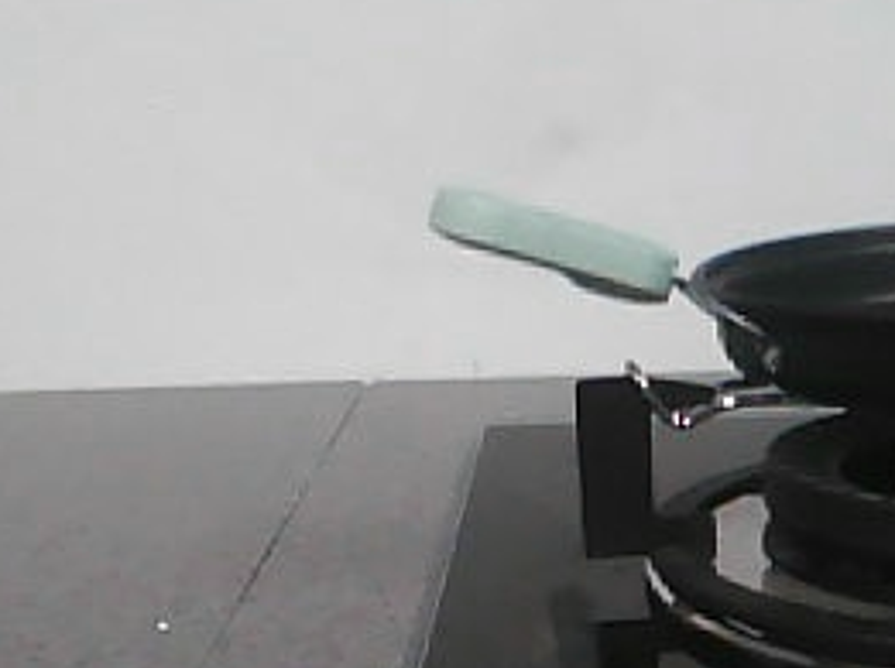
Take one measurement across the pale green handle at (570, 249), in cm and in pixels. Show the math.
Physical size: about 6.3 cm
Endpoints: (434, 211), (674, 279)
Size in the image = sqrt((674 - 434)^2 + (279 - 211)^2) = 249 px
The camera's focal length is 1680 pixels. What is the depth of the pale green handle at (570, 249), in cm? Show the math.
Depth = focal length * physical size / size in the image = 1680 * 6.3 / 249 = 42.5 cm
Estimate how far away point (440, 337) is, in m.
0.750
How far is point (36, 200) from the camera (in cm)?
73.7
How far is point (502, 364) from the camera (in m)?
0.752
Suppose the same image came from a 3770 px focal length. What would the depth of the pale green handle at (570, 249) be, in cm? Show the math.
Depth = focal length * physical size / size in the image = 3770 * 6.3 / 249 = 95.4 cm
